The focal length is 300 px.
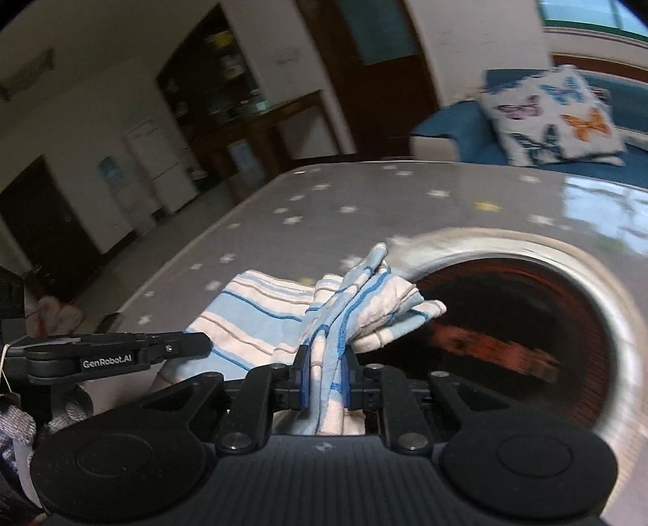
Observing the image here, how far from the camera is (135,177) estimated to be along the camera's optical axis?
361.4 cm

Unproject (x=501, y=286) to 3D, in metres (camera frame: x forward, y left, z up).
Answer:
(0.242, -0.164, -0.006)

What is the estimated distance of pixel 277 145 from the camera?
2.772 m

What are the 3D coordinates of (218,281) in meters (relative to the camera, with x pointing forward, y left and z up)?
(0.427, 0.155, -0.002)

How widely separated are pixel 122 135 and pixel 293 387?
15.878ft

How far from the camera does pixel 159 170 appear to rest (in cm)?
351.4

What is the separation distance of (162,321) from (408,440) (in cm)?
43.8

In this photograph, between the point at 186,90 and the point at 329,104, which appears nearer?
the point at 329,104

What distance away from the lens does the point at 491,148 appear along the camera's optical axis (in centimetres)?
114.7

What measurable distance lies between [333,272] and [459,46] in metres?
1.828

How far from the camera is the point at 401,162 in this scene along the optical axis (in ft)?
1.735

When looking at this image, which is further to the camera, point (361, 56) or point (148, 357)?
point (361, 56)

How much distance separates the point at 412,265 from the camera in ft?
1.011

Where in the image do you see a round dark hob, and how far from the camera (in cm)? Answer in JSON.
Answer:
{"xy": [526, 323], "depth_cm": 20.4}

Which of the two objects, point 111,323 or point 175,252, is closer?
point 111,323

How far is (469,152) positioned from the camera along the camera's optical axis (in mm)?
1063

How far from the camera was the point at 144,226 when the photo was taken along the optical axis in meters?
3.835

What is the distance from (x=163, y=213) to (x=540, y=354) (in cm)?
476.5
